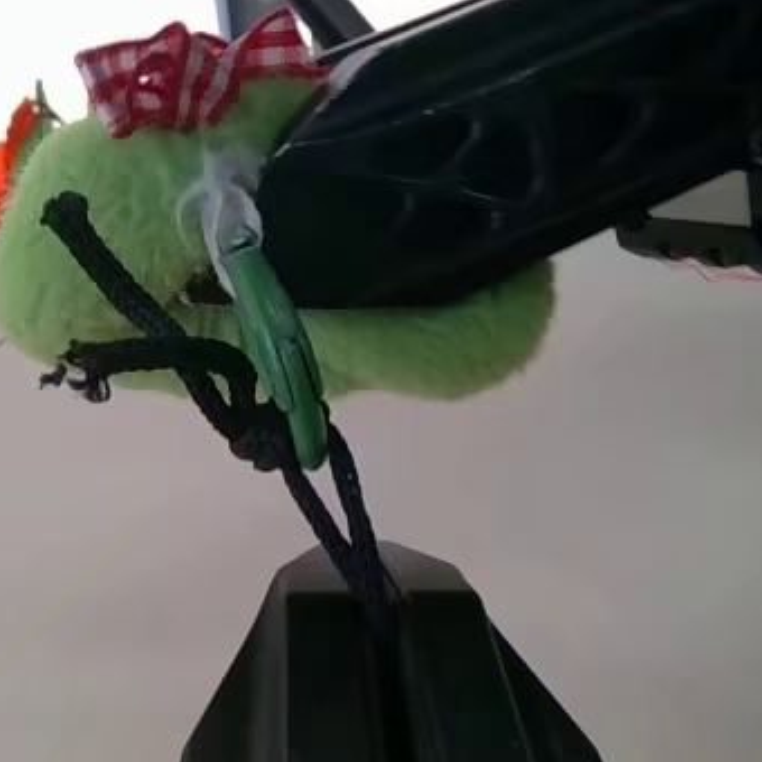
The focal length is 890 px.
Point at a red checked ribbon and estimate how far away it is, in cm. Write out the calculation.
Location: (173, 81)
Edge pixels: (92, 105), (301, 39)
Apparent size = √((301 − 92)² + (105 − 39)²) = 219 px
Actual size ≈ 2.4 cm
Distance from the camera = focal length × actual size ÷ apparent size = 890 × 2.4 ÷ 219 = 9.8 cm
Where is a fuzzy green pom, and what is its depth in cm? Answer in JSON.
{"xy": [458, 350], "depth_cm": 10.7}
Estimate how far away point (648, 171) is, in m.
0.098
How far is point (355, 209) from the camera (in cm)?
9.4
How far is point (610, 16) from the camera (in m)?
0.090
